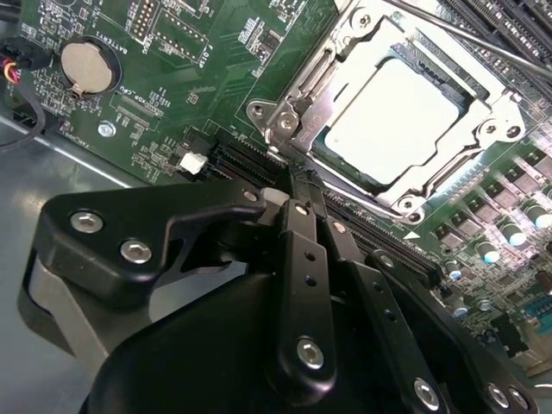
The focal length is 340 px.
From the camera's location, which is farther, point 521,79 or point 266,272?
point 521,79

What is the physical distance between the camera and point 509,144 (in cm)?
14.7

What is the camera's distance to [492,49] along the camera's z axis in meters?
0.13

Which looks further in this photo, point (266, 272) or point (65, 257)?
point (266, 272)

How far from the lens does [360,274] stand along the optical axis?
0.10 metres

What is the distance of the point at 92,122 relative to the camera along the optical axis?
154 millimetres

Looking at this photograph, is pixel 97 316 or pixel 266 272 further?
pixel 266 272

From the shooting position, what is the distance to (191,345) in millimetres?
61

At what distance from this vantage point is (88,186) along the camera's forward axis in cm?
15.3

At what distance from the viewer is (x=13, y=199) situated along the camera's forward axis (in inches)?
6.13

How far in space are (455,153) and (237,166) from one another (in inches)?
3.76

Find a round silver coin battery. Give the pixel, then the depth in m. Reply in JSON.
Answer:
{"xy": [85, 67], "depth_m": 0.135}

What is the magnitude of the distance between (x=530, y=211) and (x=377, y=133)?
0.09 m

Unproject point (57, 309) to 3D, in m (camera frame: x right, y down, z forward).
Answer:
(-0.045, 0.021, 0.070)

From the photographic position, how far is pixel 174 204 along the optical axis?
89 mm

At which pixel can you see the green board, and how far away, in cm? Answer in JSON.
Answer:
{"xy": [163, 111], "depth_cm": 14.9}

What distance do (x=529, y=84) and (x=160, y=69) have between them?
0.15 m

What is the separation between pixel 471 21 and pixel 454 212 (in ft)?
0.28

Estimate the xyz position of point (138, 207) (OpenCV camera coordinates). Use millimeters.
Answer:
(-33, 0, 82)
